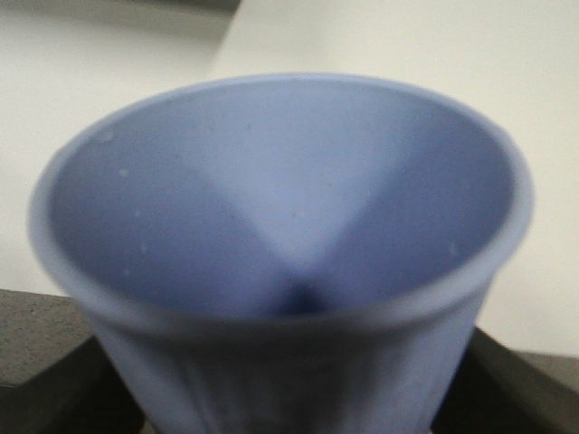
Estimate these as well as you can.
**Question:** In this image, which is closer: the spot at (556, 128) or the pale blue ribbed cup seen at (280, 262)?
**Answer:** That's the pale blue ribbed cup seen at (280, 262).

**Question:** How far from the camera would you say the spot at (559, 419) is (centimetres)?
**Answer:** The depth is 6.6 cm.

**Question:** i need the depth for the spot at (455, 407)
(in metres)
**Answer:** The camera is 0.090 m from the spot at (455, 407).

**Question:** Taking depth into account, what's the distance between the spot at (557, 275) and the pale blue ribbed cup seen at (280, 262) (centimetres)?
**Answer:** Close to 38.1 cm.

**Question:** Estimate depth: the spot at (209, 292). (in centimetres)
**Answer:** I'd estimate 12.6 cm.

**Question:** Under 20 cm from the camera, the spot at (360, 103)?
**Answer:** Yes

